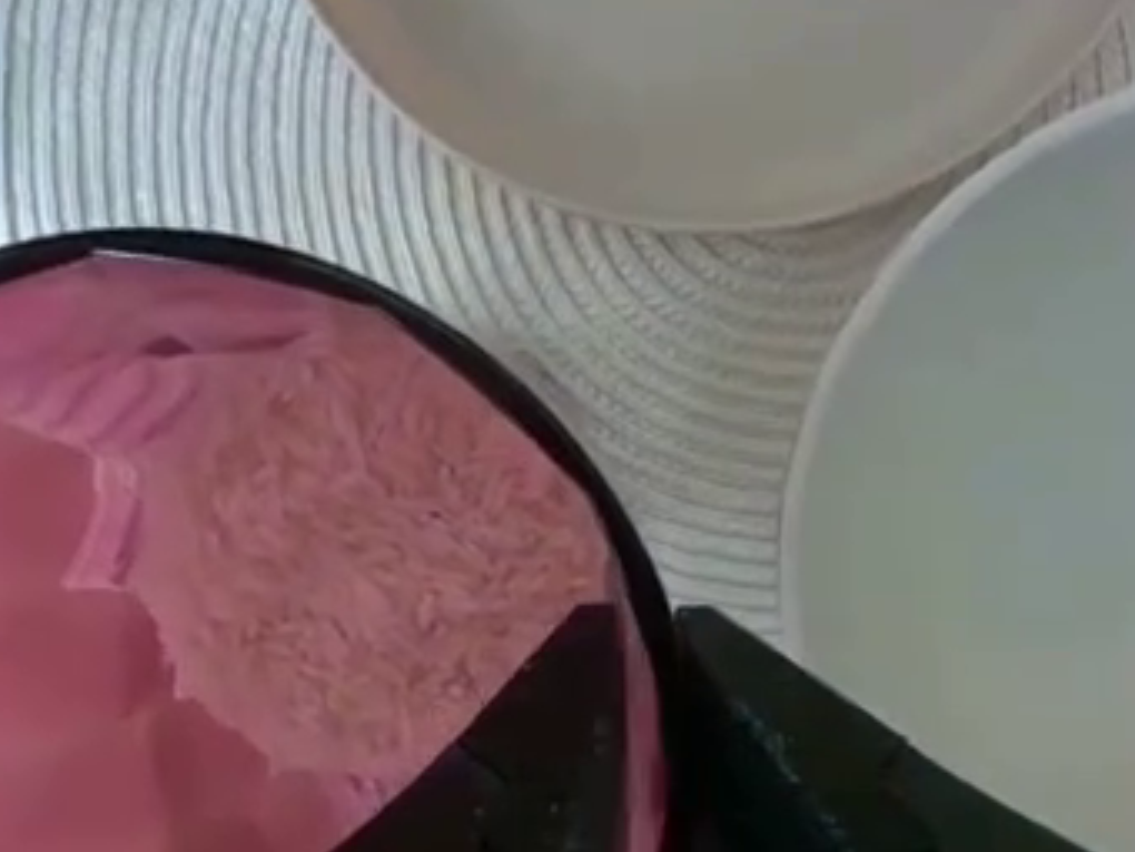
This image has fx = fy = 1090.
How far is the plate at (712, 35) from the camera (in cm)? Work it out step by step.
Real size ~ 15.9 cm
Opposite edges: (338, 38), (1096, 38)
Apparent size = 1096 - 338 = 758 px
Distance = focal length * real size / apparent size = 1090 * 15.9 / 758 = 22.9 cm
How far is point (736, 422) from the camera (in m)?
0.24
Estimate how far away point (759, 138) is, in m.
0.23
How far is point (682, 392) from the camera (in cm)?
23.8
